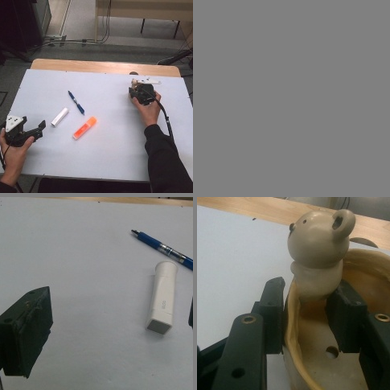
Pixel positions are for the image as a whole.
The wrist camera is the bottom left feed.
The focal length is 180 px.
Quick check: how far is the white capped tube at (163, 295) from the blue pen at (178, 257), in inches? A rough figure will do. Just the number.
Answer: 4
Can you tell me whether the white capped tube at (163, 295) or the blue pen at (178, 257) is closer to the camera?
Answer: white capped tube
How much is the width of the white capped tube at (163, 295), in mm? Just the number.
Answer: 21
